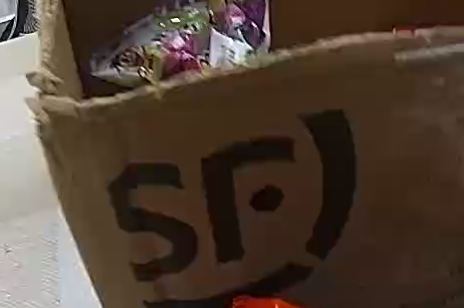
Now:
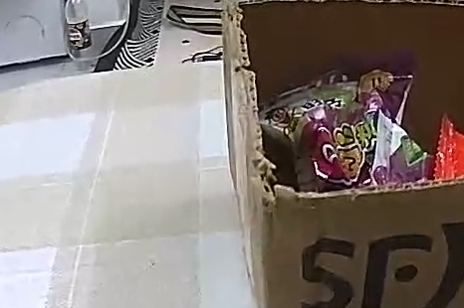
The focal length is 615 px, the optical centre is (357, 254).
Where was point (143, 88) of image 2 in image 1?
[4, 61]
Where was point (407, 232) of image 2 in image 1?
[252, 137]
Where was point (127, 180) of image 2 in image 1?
out of view
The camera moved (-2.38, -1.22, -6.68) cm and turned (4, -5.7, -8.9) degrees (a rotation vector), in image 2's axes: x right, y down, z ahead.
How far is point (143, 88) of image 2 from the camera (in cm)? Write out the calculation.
Same point in image 1: (4, 61)
Lens distortion: too large to triangulate
Depth ≈ 53.0 cm
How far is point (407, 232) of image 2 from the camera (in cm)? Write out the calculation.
Same point in image 1: (252, 137)
Lens distortion: small
Without the rotation = (252, 137) rotated by (-4, 5.7, 8.9) degrees = (330, 172)
Disparity in x = 330 - 407 = -77 px
Pixels from centre = 330 - 357 = -27 px
Depth = (focal length · move right - pixels from centre · move ahead) / disparity = (615 · (-2.38) - (-27) · (-6.68)) / (-77) = (-1463.7 - 180.36) / (-77) = -1644.06 / (-77) = 21.4 cm
